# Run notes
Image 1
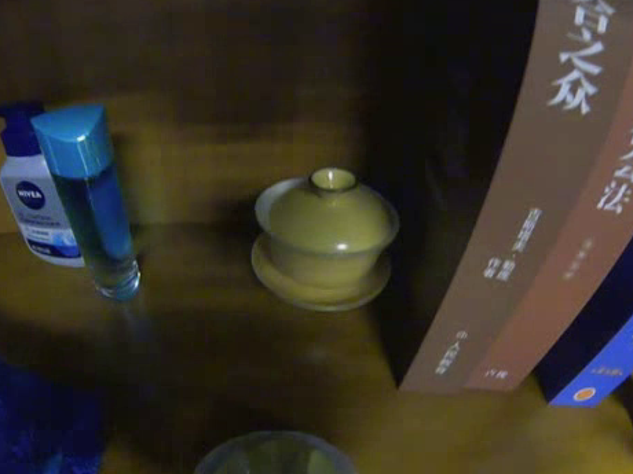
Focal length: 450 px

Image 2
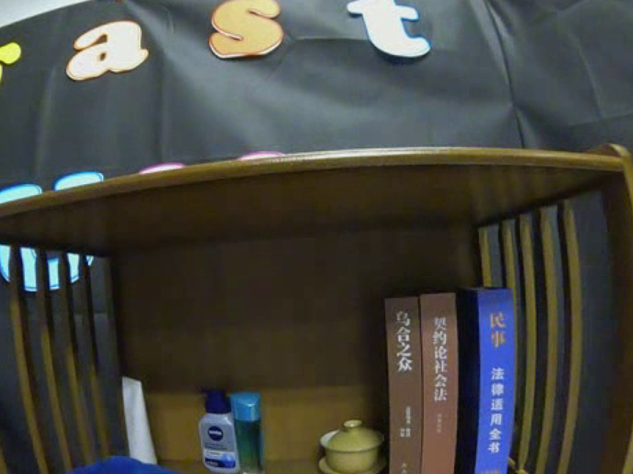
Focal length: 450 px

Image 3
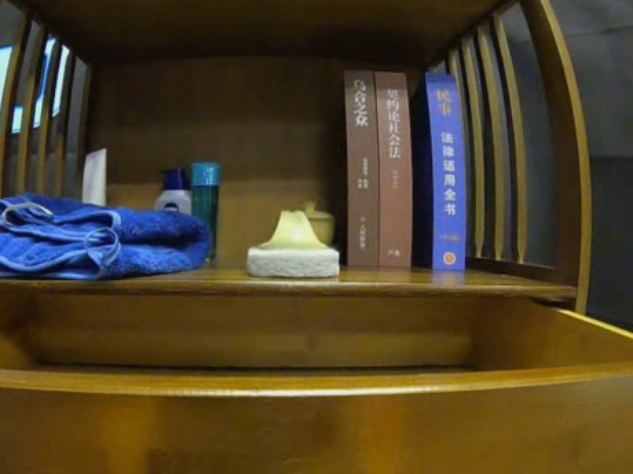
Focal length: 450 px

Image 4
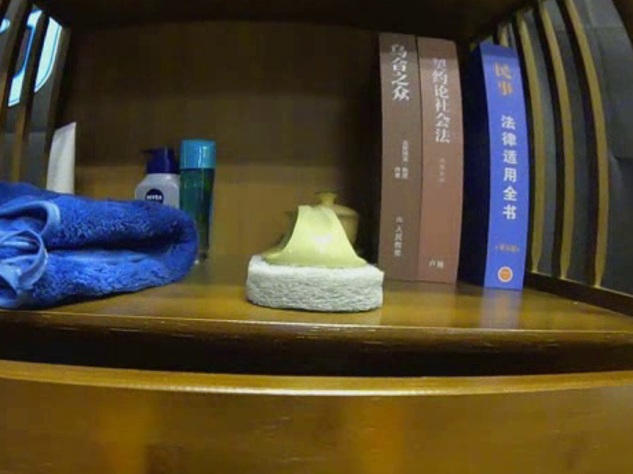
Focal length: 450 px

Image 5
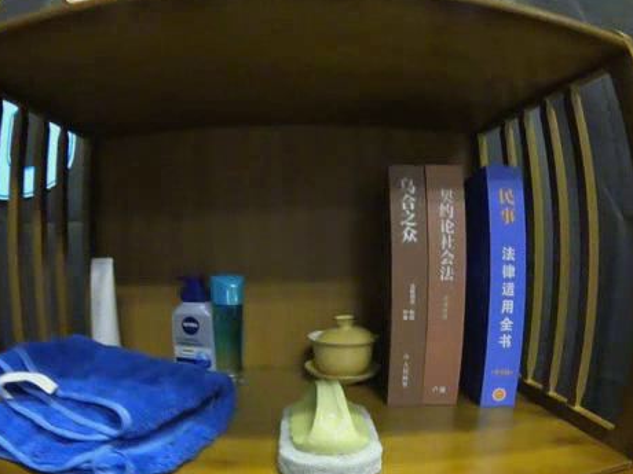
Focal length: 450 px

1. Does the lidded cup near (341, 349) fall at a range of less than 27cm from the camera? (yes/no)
no
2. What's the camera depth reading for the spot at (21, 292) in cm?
36.7
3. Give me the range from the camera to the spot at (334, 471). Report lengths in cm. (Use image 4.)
12.1
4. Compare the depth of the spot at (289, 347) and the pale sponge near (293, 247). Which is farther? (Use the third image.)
spot at (289, 347)
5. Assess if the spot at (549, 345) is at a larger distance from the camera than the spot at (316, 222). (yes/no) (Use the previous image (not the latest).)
no
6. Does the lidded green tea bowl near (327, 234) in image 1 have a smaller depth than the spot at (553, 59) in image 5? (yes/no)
yes
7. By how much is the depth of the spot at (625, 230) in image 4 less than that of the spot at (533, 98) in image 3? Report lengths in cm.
22.9
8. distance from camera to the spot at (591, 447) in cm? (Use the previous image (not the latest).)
13.6
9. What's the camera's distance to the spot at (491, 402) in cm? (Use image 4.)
12.9
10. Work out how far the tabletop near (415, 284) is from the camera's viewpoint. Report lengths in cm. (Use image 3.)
31.6
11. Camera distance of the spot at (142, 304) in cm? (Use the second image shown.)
61.7
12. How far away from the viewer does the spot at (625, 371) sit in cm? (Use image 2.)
27.5
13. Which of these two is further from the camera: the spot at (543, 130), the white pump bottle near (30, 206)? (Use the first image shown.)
white pump bottle near (30, 206)
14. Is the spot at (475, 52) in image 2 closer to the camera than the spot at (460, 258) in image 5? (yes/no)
no
